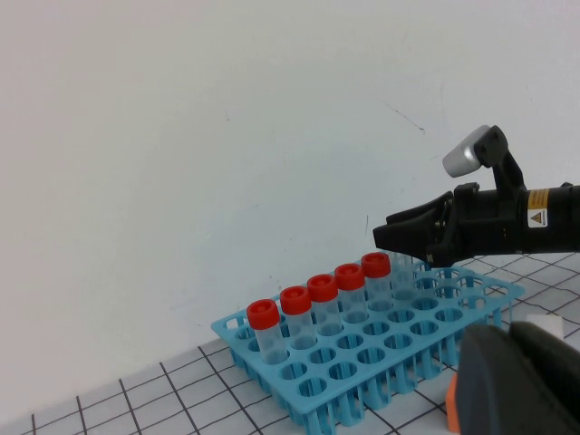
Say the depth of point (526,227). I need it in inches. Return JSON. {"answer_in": 17.9}
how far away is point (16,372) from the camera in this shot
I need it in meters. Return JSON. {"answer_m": 0.602}
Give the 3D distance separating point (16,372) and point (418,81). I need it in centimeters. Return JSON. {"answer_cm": 60.0}
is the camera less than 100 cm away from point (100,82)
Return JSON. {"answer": true}
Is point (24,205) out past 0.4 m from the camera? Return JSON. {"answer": true}
